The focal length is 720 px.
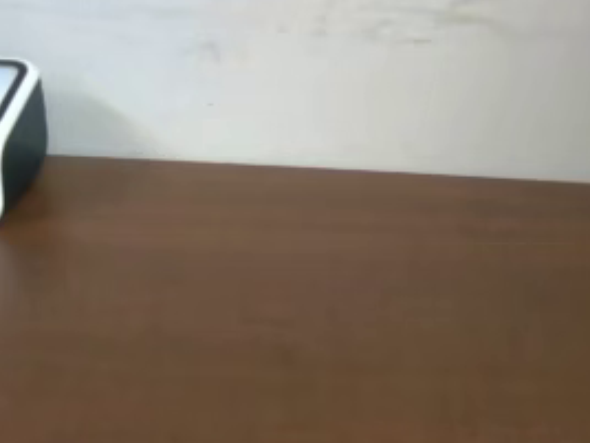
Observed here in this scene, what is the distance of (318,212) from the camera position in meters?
0.551

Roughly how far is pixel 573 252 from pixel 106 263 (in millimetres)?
328

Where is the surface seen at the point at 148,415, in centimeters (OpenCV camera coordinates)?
(-7.1, 9.5, 34.8)

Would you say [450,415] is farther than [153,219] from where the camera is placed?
No

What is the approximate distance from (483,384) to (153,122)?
1.229ft

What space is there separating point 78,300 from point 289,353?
13.7 cm

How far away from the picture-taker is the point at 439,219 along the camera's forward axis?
55.0cm

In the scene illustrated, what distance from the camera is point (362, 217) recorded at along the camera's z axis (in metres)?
0.549

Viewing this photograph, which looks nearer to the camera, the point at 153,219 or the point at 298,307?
the point at 298,307

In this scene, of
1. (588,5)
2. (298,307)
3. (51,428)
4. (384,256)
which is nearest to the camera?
(51,428)

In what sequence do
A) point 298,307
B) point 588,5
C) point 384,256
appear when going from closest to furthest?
1. point 298,307
2. point 384,256
3. point 588,5

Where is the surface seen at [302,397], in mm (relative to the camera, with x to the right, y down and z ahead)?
(4, 90, 363)

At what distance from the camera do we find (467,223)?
1.784ft

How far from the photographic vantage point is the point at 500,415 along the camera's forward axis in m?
0.355

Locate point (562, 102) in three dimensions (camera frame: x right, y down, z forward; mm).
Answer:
(223, -99, 591)

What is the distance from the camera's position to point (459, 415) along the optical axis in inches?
13.92

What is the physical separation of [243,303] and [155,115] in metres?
0.246

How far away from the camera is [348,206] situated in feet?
1.853

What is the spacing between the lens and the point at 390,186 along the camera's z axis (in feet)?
1.976

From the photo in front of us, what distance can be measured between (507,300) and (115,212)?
29.0 cm

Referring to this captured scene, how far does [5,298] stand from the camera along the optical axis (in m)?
0.437

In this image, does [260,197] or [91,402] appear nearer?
[91,402]

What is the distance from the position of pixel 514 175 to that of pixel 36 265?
39.9cm
